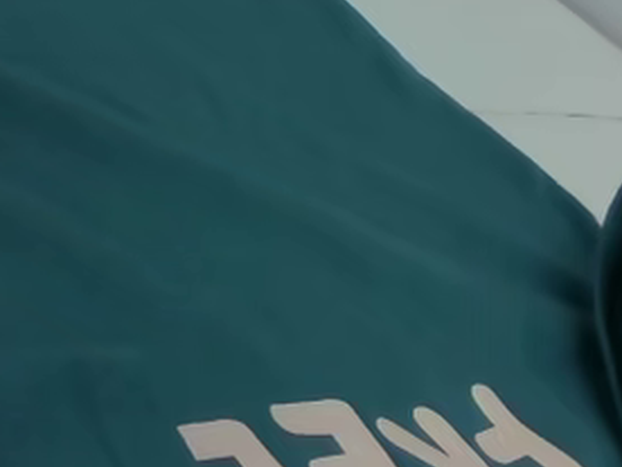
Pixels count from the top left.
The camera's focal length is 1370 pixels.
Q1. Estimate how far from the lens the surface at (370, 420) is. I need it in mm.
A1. Estimated at 410 mm.

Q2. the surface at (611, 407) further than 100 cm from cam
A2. Nope.

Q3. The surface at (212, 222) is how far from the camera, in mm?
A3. Looks like 459 mm.

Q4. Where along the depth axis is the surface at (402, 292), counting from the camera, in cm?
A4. Around 48.8 cm.

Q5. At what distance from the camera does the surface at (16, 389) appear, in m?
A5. Roughly 0.334 m from the viewpoint.

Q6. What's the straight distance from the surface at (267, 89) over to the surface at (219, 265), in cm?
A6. 15.8 cm or so.

